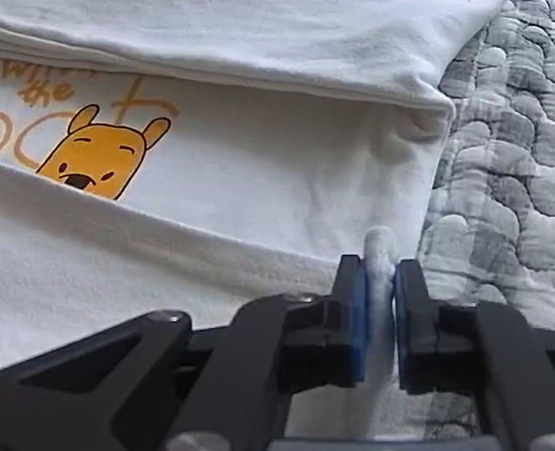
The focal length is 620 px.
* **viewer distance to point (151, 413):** 7.8 cm
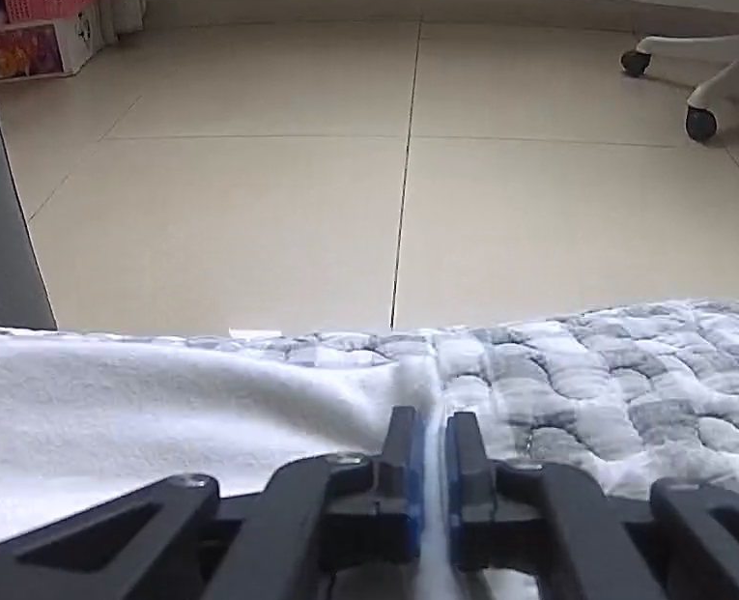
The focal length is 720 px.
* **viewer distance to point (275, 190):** 112.7 cm
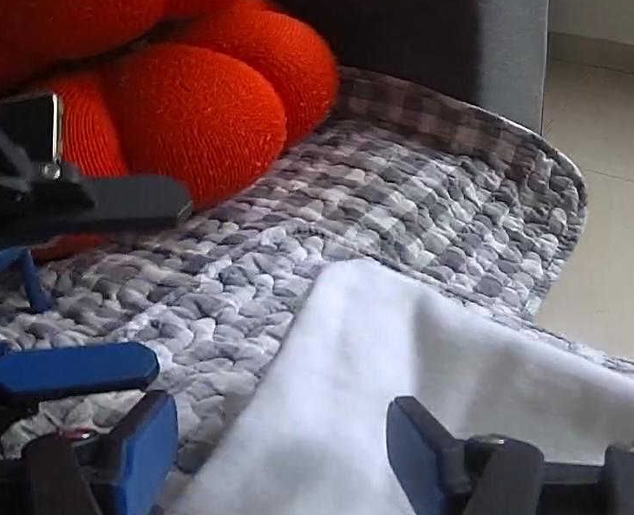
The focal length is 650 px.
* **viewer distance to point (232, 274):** 34.6 cm
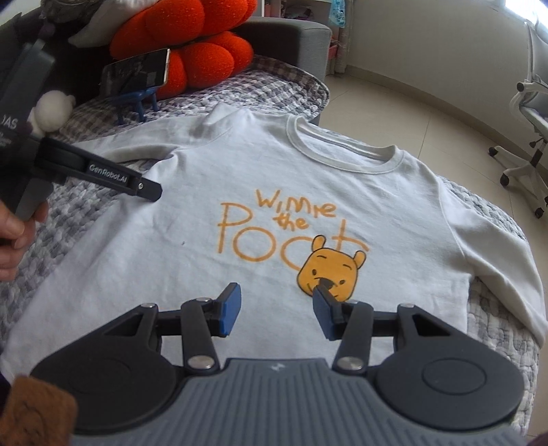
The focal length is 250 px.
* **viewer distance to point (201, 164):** 27.3 cm
